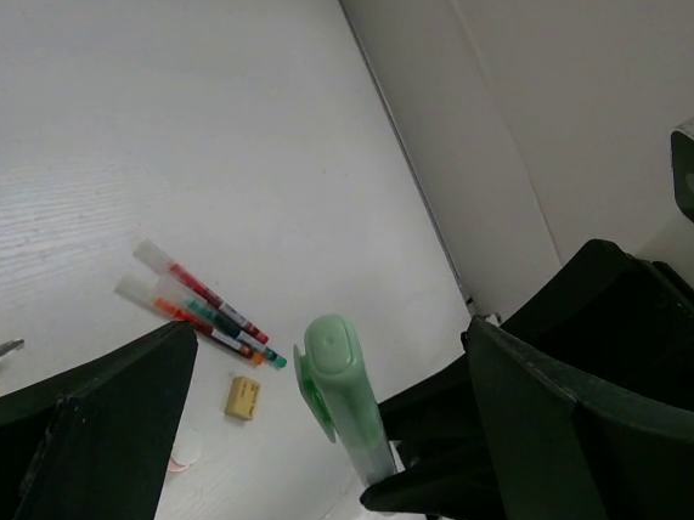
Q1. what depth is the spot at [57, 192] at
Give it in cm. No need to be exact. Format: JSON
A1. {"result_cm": 35}

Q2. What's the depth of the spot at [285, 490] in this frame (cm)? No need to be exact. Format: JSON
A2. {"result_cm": 41}

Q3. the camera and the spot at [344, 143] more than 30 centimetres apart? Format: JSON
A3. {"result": true}

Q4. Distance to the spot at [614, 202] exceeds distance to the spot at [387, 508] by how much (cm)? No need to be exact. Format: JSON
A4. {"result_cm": 54}

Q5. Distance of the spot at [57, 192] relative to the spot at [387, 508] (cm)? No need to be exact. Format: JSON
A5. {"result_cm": 32}

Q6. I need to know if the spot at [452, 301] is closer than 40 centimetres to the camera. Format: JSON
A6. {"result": false}

